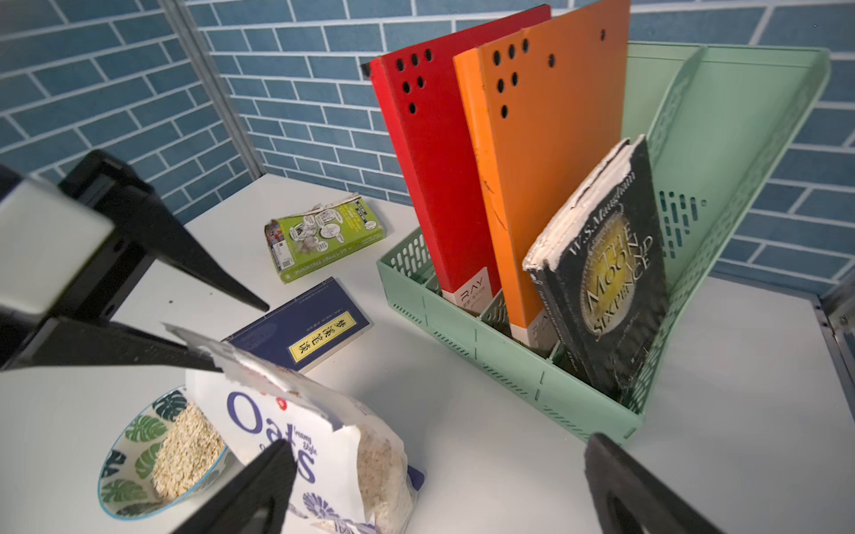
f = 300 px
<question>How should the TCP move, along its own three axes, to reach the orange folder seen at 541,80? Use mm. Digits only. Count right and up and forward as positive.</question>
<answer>[+82, +111, +206]</answer>
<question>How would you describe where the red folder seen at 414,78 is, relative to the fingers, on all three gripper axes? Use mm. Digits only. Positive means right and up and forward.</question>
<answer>[-17, +114, +233]</answer>
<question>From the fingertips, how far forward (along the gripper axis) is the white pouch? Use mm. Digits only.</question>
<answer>75</answer>
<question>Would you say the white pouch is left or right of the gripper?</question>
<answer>left</answer>
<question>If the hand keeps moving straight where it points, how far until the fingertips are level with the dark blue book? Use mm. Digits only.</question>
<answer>314</answer>
